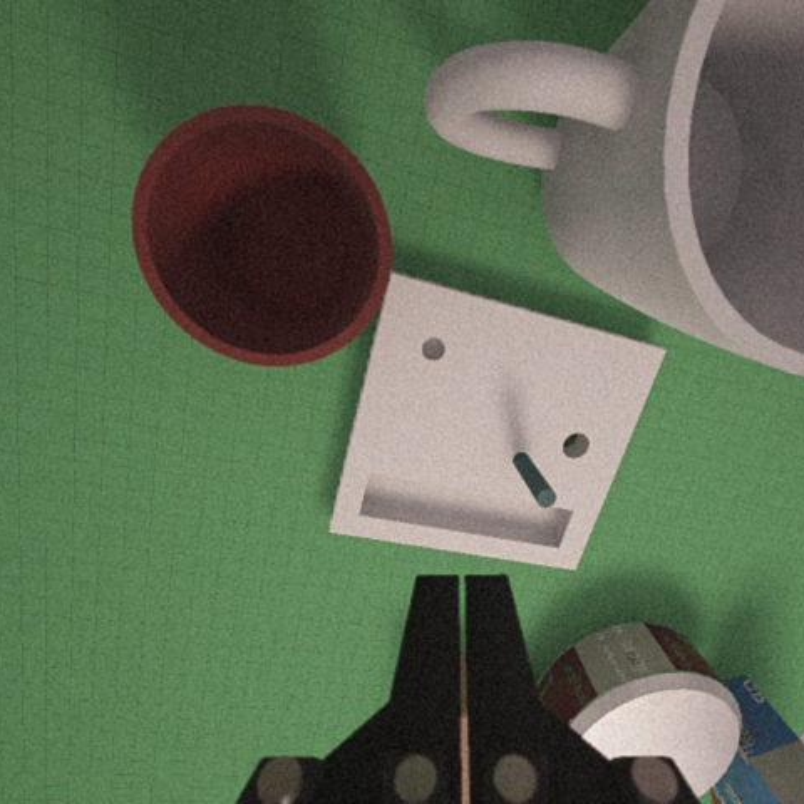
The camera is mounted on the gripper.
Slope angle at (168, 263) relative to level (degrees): 86°
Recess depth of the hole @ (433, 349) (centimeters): 0.5 centimeters
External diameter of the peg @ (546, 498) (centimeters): 0.6 centimeters
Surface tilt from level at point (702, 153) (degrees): 0°
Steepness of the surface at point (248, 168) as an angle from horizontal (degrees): 78°
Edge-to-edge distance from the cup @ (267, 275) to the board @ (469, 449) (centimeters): 0.6 centimeters
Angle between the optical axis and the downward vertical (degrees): 19°
